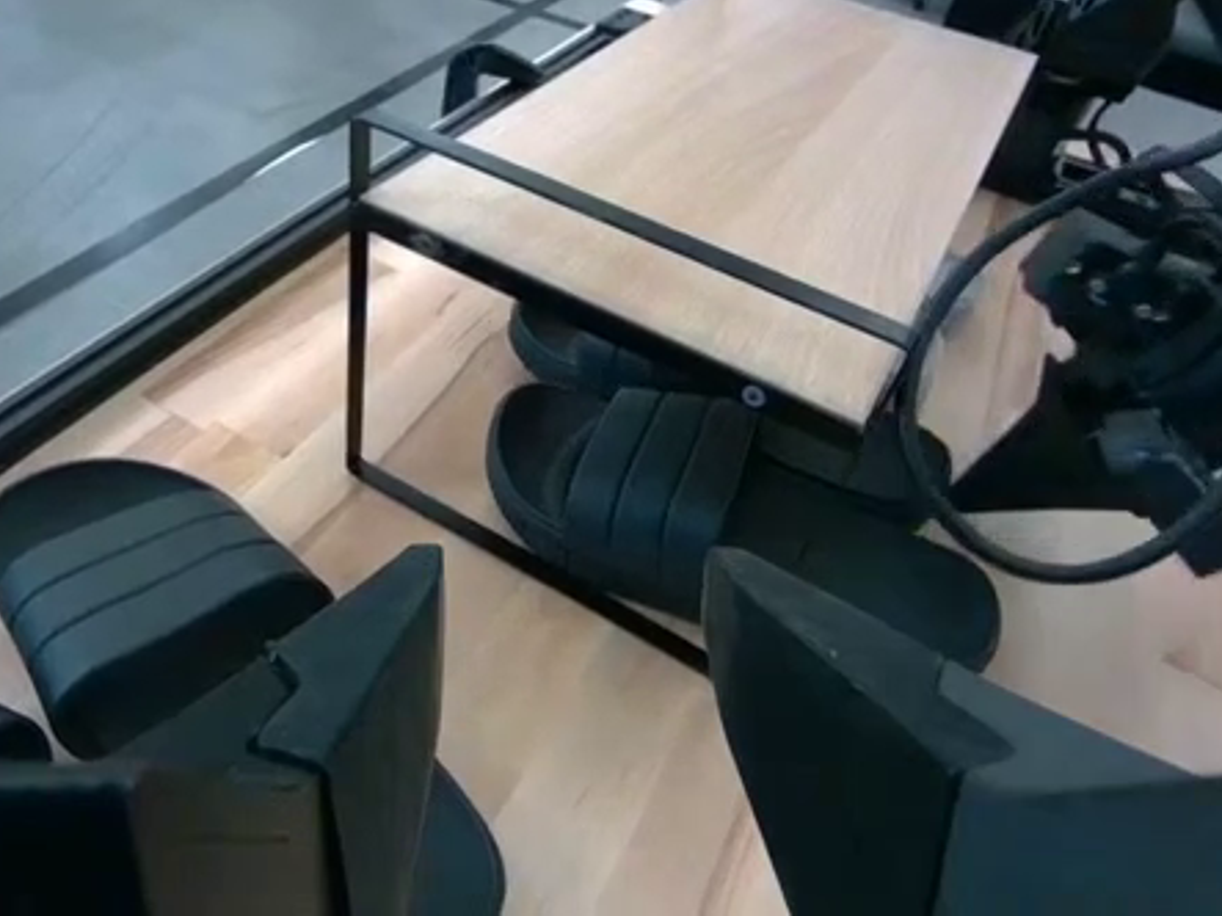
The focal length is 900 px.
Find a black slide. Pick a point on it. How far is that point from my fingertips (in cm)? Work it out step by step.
Where the fingertips would meet: at (579, 585), depth: about 11.0 cm
Black slide: at (638, 478), depth: about 38.6 cm
Forward = object depth - fingertip depth = 38.6 - 11.0 = 27.6 cm
Right of the fingertips: about 5.1 cm
Down from the fingertips: about 0.2 cm
Distance = sqrt(forward^2 + right^2 + down^2) = sqrt(27.6^2 + 5.1^2 + 0.2^2) = 28.1 cm
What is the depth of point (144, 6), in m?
2.884
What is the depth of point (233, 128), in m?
2.410
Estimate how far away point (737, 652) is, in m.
0.092
